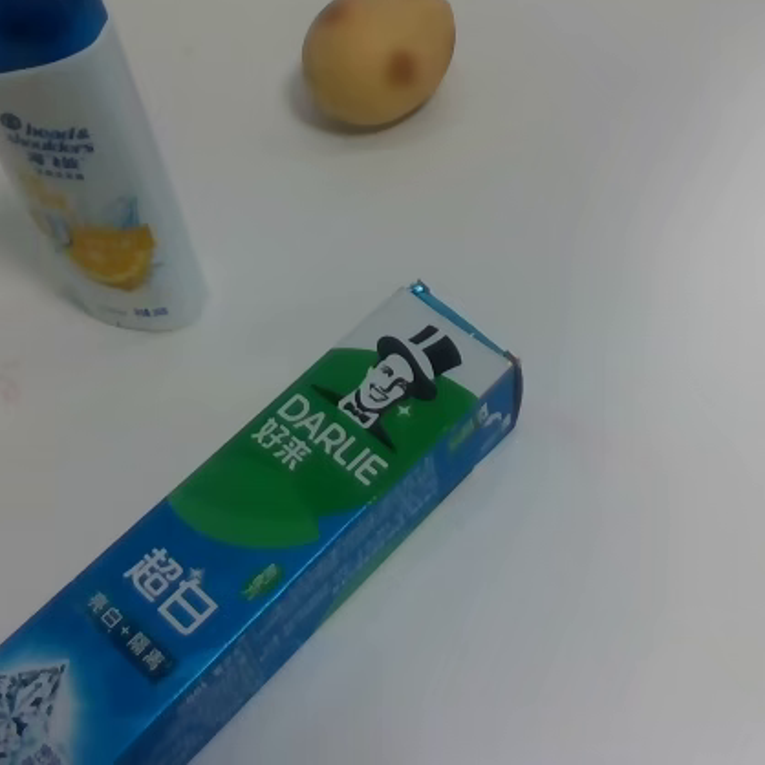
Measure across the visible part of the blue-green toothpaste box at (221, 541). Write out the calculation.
Real size ≈ 6.9 cm
Opposite edges: (174, 489), (308, 637)
Size in the image = √((308 − 174)² + (637 − 489)²) = 200 px
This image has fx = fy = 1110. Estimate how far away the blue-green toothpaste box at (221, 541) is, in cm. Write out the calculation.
Distance from the camera = focal length × real size / size in the image = 1110 × 6.9 / 200 = 38.3 cm
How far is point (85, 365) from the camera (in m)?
0.47
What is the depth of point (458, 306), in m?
0.48
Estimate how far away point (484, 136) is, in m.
0.54
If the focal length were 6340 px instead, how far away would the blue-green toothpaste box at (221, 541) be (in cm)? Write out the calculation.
Distance from the camera = focal length × real size / size in the image = 6340 × 6.9 / 200 = 218.7 cm
